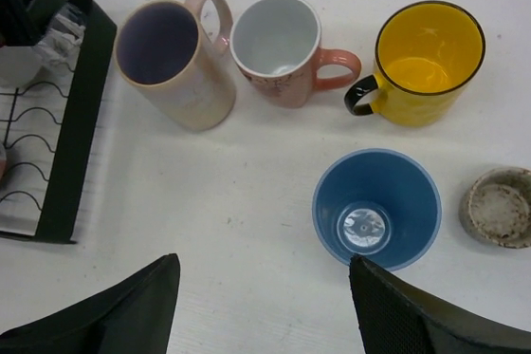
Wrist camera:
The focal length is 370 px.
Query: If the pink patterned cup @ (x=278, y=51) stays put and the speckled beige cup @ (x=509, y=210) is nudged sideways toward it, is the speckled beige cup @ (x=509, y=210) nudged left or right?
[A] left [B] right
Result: A
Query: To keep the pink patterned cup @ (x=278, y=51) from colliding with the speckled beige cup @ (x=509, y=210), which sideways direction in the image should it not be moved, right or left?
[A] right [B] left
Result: A
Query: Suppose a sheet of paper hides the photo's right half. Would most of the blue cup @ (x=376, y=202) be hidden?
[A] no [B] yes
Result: B
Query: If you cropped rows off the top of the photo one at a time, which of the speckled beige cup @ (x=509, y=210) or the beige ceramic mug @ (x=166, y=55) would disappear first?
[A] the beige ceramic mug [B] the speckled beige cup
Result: A
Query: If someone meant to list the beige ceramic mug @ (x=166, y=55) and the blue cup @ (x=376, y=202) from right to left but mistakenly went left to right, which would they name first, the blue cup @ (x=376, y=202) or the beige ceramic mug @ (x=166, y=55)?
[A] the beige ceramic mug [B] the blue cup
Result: A
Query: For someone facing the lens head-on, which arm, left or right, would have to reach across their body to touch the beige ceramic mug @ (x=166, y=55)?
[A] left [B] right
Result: A
